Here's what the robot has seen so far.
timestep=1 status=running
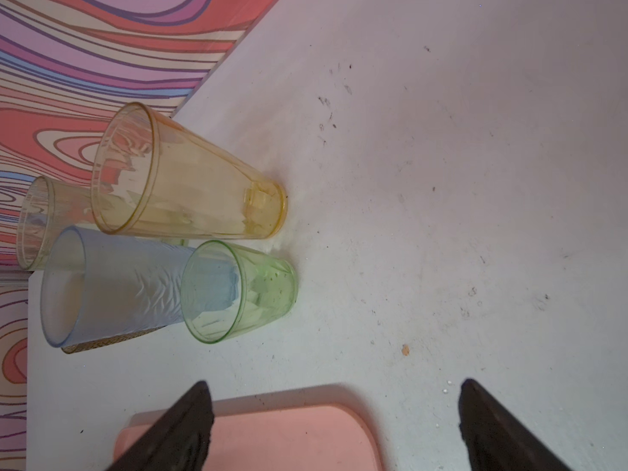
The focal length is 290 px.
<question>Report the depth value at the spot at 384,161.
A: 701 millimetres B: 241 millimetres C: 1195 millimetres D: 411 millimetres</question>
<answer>B</answer>
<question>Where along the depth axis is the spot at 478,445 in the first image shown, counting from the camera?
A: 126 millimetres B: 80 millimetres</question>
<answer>B</answer>
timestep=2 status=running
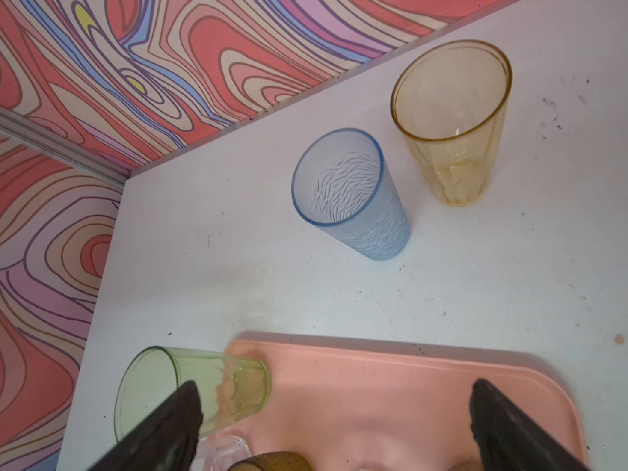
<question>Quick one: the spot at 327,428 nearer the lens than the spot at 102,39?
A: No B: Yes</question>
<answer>B</answer>
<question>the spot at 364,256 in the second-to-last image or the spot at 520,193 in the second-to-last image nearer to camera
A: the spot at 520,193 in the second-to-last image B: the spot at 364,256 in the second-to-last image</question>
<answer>A</answer>
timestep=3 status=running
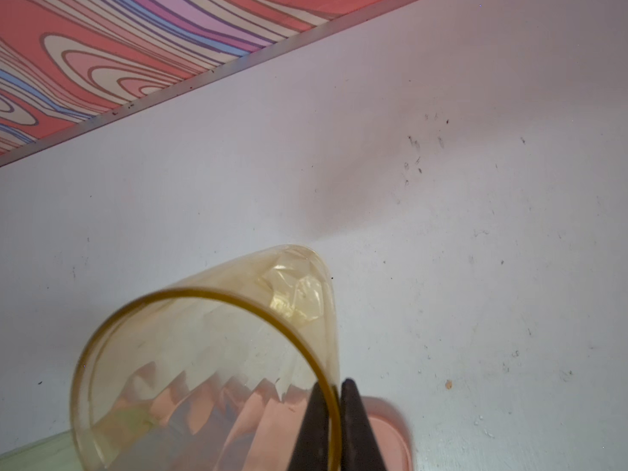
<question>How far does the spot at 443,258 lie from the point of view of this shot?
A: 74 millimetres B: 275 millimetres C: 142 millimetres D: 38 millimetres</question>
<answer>B</answer>
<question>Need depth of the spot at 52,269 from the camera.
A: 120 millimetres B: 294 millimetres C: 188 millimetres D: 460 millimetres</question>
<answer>D</answer>
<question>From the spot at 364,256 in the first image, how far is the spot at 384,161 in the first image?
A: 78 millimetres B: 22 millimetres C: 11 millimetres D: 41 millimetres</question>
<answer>A</answer>
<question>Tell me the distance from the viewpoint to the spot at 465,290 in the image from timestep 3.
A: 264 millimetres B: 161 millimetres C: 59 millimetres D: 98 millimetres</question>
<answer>A</answer>
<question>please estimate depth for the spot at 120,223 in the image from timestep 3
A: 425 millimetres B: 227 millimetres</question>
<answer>A</answer>
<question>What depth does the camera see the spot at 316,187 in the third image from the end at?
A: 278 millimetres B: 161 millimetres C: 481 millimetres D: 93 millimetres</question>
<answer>A</answer>
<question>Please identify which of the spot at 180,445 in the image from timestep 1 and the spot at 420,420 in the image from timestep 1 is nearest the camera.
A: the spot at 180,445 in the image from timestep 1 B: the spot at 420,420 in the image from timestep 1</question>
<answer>A</answer>
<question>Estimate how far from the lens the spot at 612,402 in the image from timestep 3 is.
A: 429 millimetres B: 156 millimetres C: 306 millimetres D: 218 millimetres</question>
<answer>D</answer>
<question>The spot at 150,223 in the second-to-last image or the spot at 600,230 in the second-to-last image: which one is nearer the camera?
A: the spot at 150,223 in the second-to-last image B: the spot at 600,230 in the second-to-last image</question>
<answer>B</answer>
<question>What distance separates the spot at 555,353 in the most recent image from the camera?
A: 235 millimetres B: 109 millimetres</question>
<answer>A</answer>
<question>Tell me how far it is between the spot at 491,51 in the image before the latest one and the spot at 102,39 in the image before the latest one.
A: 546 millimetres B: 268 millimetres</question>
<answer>A</answer>
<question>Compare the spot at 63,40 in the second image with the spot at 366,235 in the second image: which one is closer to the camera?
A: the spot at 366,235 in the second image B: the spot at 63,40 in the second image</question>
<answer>A</answer>
